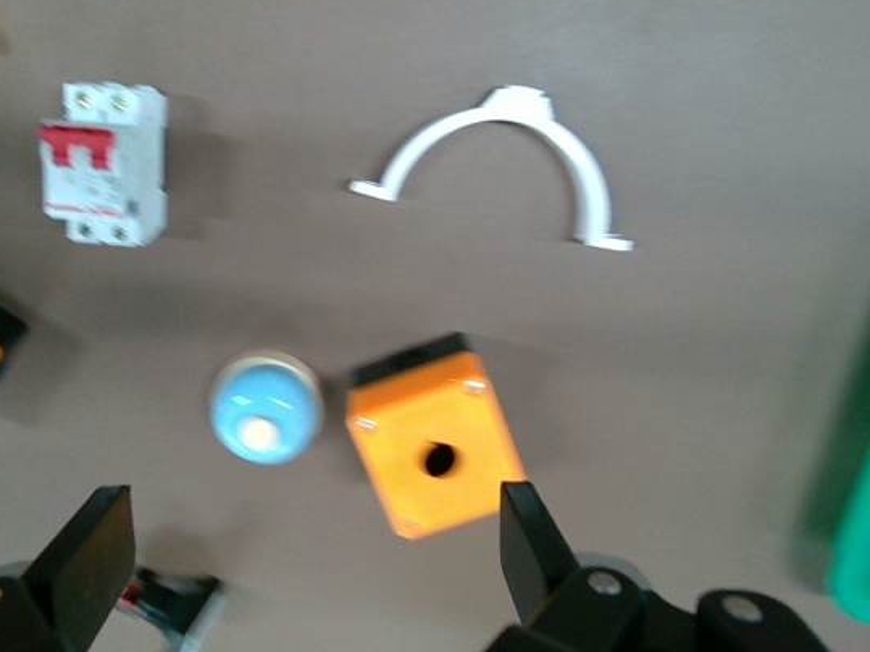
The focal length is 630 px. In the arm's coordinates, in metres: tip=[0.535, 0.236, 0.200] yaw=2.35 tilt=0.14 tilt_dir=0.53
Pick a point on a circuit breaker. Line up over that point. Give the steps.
Circuit breaker: at (104, 150)
Spot straight below the gripper: (347, 281)
Offset right in the image ≈ -0.105 m
Offset up in the image ≈ 0.081 m
Image right, in the arm's axes = (cos(yaw), sin(yaw)) = (cos(2.35), sin(2.35)) = (-0.703, 0.711)
Image up, in the arm's axes = (-sin(yaw), cos(yaw)) = (-0.711, -0.703)
Move = offset right × image right + offset up × image up = -0.105 × (-0.703, 0.711) + 0.081 × (-0.711, -0.703) = (0.016, -0.132) m
Goal = tip + move = (0.535, 0.236) + (0.016, -0.132) = (0.551, 0.104) m
Length of the move = √(0.016² + (-0.132)²) = 0.133 m
Lined up before moving (within 0.02 m)? 0.133 ≥ 0.02, so no
